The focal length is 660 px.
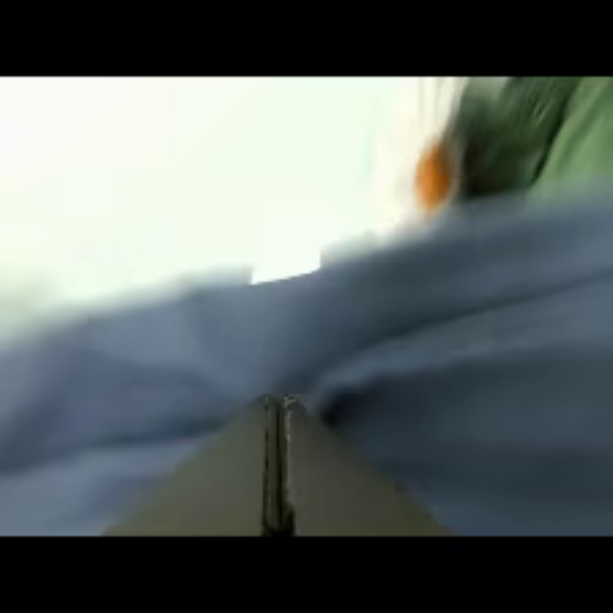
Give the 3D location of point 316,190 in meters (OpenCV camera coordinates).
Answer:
(0.014, -0.061, 0.315)

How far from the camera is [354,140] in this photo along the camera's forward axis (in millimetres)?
329

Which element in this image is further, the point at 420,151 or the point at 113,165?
the point at 420,151

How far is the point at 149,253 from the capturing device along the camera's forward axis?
258 mm

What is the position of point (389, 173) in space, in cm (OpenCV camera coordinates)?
(5.6, -7.8, 35.6)

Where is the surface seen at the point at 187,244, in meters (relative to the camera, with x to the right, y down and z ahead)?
(-0.040, -0.029, 0.268)

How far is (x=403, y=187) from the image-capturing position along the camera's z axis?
367 mm

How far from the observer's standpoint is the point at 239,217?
0.283m

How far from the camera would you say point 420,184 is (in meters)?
0.377

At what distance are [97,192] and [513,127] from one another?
0.888 feet

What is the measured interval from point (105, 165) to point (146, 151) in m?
0.017

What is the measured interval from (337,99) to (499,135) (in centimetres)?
13.6

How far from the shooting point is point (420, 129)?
37.0cm

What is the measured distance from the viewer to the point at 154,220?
0.839 ft

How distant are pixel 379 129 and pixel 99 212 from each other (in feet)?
0.541

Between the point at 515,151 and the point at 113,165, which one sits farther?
the point at 515,151

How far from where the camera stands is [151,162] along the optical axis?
0.817 ft

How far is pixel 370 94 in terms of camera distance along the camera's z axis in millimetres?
334

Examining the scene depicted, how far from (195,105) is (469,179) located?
0.215 metres

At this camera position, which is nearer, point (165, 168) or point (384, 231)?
point (165, 168)
